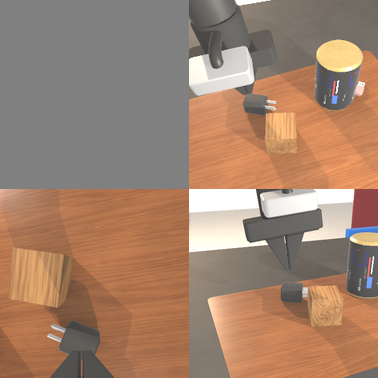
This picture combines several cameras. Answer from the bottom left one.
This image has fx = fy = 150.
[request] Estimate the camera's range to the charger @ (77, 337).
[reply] 15.5 cm
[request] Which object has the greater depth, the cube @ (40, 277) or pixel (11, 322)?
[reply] pixel (11, 322)
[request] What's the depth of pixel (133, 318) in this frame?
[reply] 18.4 cm
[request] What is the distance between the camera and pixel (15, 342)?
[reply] 19.3 cm
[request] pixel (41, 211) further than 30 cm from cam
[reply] no
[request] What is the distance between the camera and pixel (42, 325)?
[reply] 18.9 cm
